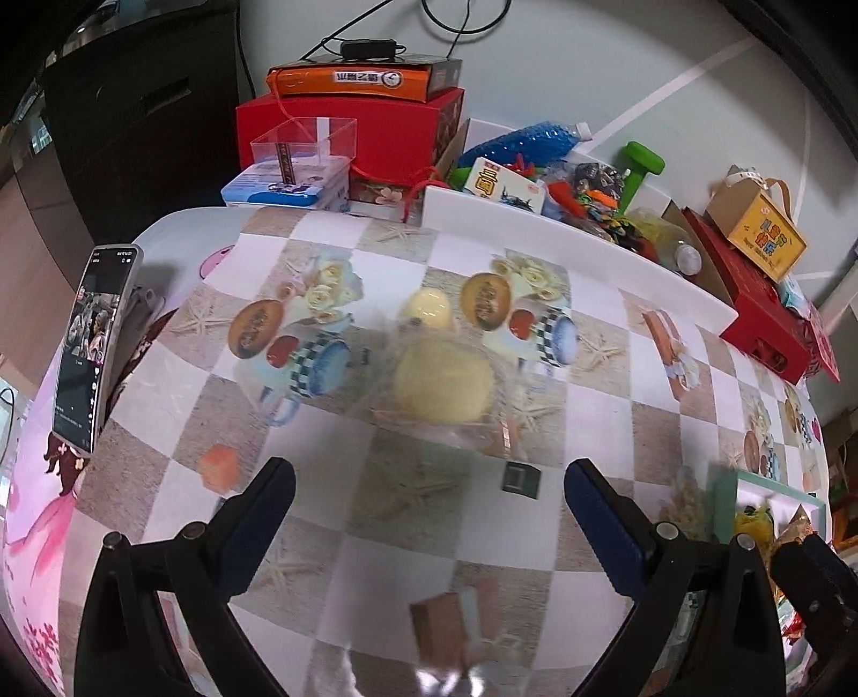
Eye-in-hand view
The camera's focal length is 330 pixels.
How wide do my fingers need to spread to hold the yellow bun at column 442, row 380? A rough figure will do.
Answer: About 53mm
